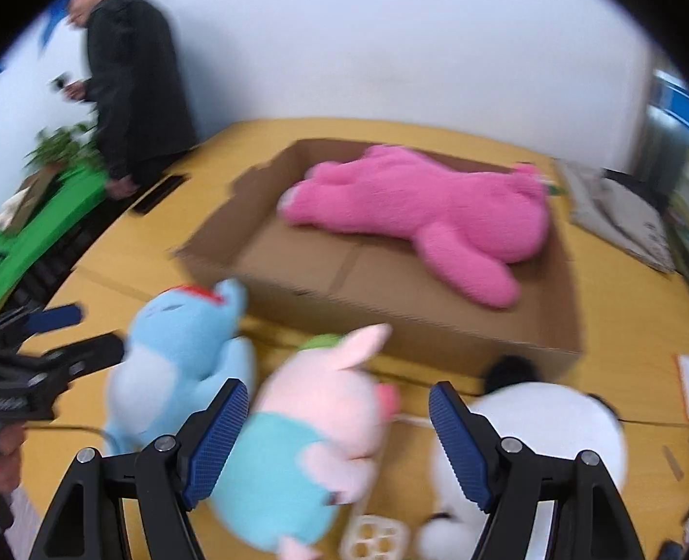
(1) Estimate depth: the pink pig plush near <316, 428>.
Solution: around 17.5 centimetres
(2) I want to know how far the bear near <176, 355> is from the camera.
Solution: around 22.1 centimetres
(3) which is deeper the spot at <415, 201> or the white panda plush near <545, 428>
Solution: the spot at <415, 201>
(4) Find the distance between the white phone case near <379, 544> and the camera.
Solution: around 17.4 centimetres
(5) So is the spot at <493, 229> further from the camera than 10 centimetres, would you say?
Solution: yes
